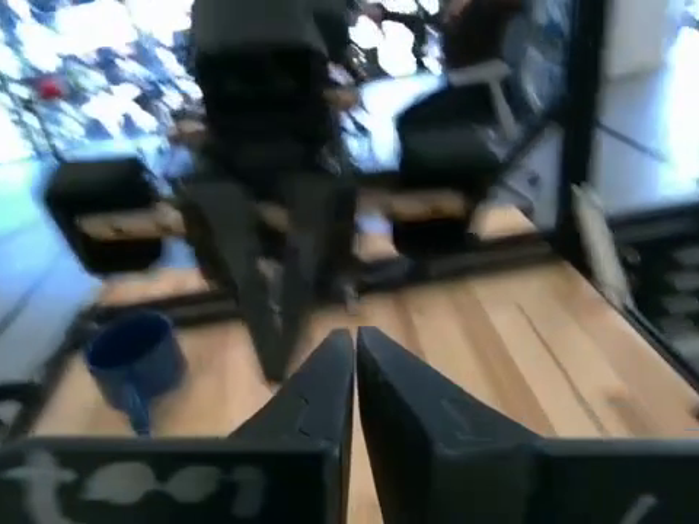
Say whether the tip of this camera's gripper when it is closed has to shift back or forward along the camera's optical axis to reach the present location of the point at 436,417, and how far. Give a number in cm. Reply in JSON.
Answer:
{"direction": "back", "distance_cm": 4.4}

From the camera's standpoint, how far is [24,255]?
3304mm

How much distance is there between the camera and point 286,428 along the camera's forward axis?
6.1 centimetres

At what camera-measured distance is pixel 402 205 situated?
8.35 inches

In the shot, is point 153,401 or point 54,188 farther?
point 153,401

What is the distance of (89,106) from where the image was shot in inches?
168.74

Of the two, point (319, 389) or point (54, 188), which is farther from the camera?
point (54, 188)

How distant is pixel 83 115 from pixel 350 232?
502.2 cm

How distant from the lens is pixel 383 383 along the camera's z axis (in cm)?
7.9

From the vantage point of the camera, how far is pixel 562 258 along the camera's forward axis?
69.5cm

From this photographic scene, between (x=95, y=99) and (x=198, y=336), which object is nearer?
(x=198, y=336)

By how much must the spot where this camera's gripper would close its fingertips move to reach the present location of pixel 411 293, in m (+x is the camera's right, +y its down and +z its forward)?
(0.085, 0.025, 0.574)

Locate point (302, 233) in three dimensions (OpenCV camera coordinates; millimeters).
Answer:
(-18, -11, 179)

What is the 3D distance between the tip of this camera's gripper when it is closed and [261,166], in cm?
11.4

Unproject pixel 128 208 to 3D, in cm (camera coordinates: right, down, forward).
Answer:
(-9.6, -2.3, 19.9)

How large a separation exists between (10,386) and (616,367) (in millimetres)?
717

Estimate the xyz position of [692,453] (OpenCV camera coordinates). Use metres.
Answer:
(0.026, 0.015, 0.037)

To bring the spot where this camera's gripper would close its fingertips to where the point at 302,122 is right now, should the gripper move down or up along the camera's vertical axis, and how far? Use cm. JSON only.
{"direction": "up", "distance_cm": 8.0}

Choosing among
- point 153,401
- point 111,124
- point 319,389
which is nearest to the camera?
point 319,389

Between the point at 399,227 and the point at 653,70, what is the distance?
195.63 inches

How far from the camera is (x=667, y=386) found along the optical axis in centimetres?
48.5

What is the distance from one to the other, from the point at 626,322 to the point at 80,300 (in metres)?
2.761

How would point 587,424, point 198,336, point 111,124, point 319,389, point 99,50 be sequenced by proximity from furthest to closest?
point 111,124
point 99,50
point 198,336
point 587,424
point 319,389

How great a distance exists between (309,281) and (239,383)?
442 millimetres

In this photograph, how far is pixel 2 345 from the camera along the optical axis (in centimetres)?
235.1

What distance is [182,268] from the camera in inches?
32.53

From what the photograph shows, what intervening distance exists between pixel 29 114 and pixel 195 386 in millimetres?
4891
